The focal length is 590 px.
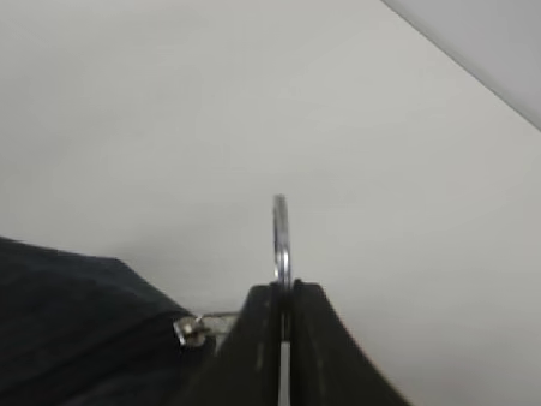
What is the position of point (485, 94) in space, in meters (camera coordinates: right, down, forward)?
(0.125, -0.063, 0.339)

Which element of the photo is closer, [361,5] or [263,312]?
[263,312]

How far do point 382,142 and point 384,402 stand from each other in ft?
0.869

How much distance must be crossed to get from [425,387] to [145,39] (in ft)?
0.977

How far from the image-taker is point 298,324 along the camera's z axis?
98 millimetres

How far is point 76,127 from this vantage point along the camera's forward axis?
1.233ft

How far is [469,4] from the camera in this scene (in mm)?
337

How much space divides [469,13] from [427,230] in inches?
5.41

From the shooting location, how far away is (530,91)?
1.056ft

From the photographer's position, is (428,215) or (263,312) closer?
(263,312)

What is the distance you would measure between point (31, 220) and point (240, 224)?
0.397ft

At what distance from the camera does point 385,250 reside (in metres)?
0.289

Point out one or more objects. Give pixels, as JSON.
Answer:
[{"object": "slider", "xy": [188, 328]}]

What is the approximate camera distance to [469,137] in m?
0.322

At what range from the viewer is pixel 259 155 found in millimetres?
338

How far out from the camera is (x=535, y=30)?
0.987 feet

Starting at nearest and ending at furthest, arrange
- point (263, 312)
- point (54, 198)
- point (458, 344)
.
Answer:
point (263, 312) → point (458, 344) → point (54, 198)

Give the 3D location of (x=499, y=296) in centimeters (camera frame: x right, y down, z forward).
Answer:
(10.5, 4.2, 26.7)
